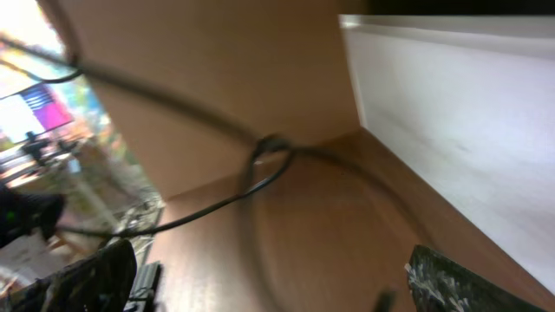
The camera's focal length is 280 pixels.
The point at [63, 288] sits 6.3 cm from the camera.
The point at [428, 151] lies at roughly 66.0 cm from the camera.
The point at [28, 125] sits 207.3 cm from the camera.
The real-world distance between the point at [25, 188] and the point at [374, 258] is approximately 222.9 cm.
